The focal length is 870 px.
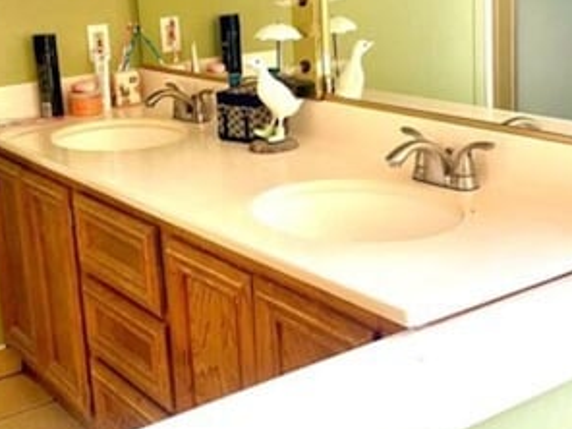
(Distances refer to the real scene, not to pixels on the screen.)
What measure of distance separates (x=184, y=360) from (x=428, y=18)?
0.94m

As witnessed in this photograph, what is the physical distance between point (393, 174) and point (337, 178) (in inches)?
4.8

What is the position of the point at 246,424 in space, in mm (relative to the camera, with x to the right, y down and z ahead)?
(-46, 239, 1013)

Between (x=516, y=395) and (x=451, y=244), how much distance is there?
0.40m

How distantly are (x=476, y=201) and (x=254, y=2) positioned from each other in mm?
1013

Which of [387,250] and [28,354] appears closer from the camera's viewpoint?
[387,250]

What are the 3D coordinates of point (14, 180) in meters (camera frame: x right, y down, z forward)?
(-0.77, -0.10, 2.44)

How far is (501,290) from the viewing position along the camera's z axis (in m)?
1.29

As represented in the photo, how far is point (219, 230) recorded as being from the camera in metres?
1.55

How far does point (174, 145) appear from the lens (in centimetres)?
228

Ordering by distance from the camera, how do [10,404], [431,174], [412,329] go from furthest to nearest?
[10,404]
[431,174]
[412,329]

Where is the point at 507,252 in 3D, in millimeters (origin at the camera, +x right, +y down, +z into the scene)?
(350, 58, 1398)

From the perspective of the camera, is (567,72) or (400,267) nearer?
(400,267)

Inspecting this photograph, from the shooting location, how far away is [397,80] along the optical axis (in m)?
2.03

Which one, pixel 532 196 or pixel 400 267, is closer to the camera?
pixel 400 267

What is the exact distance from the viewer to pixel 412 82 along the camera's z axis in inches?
78.4

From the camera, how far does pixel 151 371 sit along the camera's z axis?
1.95m

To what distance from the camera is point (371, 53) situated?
6.82 ft

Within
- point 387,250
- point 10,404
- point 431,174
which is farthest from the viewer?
point 10,404

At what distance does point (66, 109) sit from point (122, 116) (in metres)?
0.19

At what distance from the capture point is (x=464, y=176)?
1.71 m

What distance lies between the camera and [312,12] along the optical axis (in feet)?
6.98

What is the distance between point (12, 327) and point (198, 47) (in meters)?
1.06
